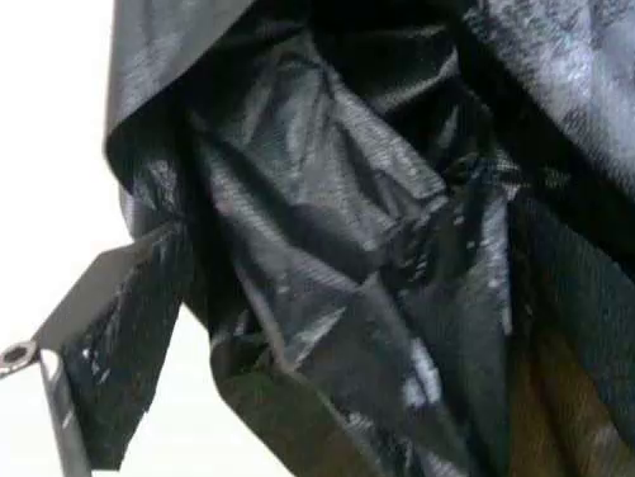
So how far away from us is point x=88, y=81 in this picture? 200mm.
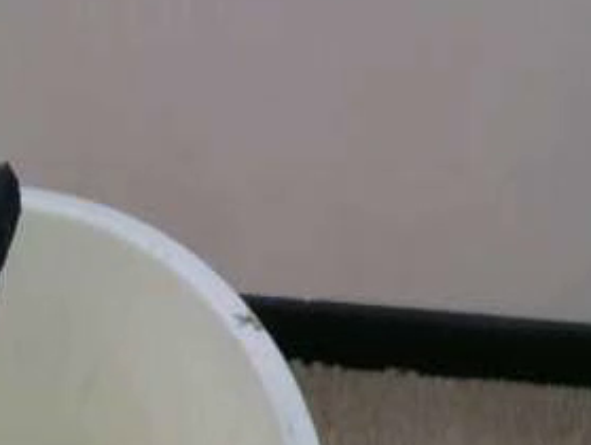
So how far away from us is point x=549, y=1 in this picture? 518mm.
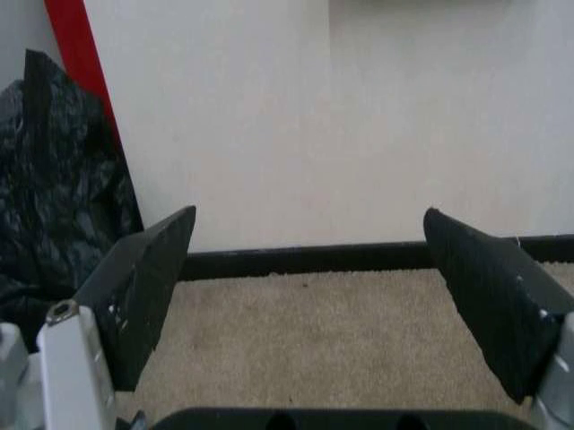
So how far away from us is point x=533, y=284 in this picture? 79mm.
